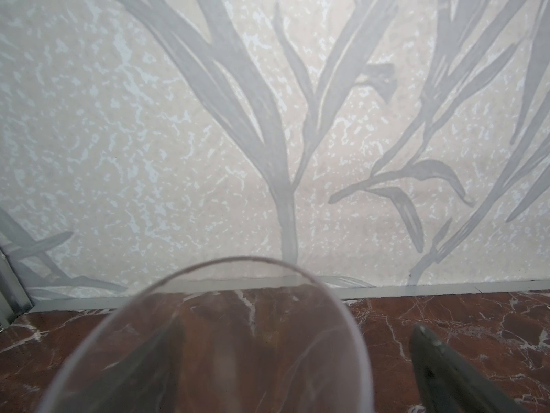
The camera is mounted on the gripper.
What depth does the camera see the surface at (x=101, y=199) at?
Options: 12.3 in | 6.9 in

12.3 in

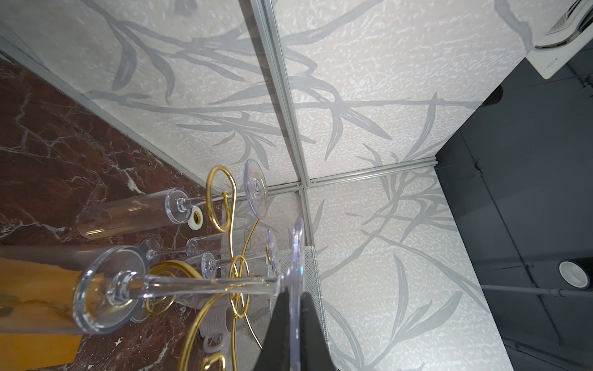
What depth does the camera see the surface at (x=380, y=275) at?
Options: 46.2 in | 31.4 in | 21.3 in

31.4 in

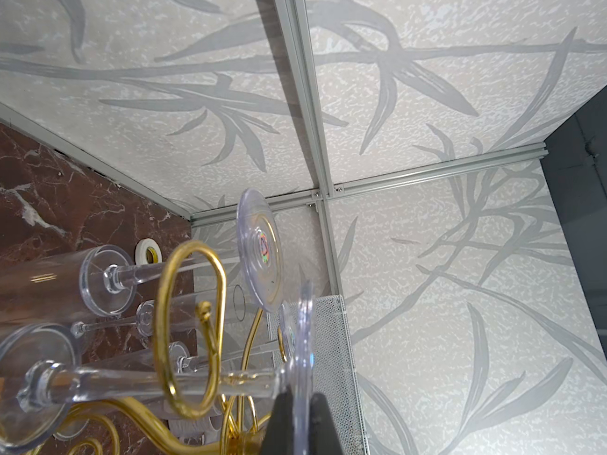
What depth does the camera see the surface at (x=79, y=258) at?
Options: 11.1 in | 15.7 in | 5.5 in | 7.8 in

7.8 in

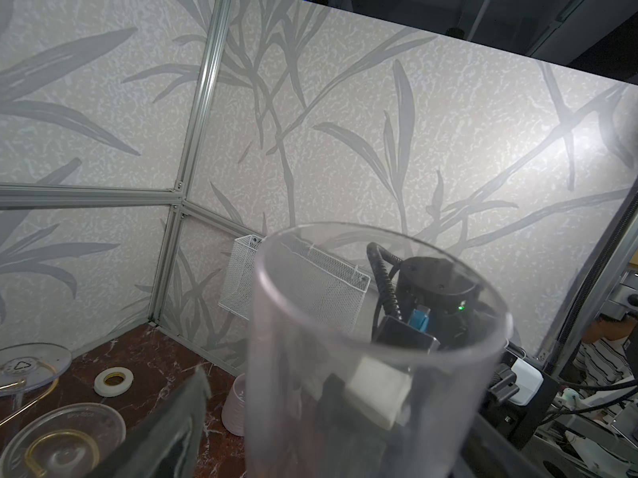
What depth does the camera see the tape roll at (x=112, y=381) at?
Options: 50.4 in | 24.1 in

24.1 in

